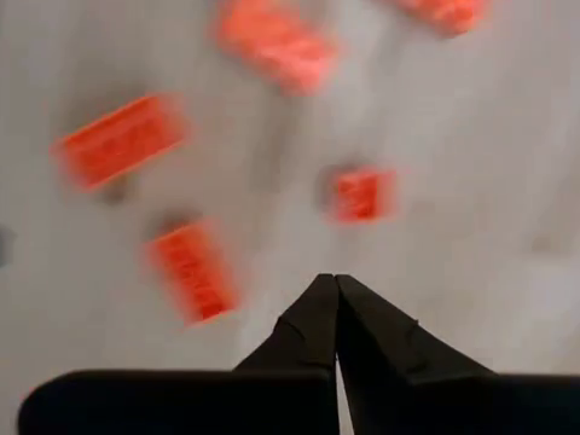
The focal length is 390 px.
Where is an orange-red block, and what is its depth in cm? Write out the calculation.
Position in the image: (137, 132)
Edges: (70, 169), (175, 111)
Size in pixels = sqrt((175 - 70)^2 + (169 - 111)^2) = 120 px
True size ≈ 7.1 cm
Depth = focal length * true size / size in pixels = 390 * 7.1 / 120 = 23.1 cm
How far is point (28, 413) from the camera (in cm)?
3.6
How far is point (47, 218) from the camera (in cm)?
24.8
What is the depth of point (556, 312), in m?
0.316
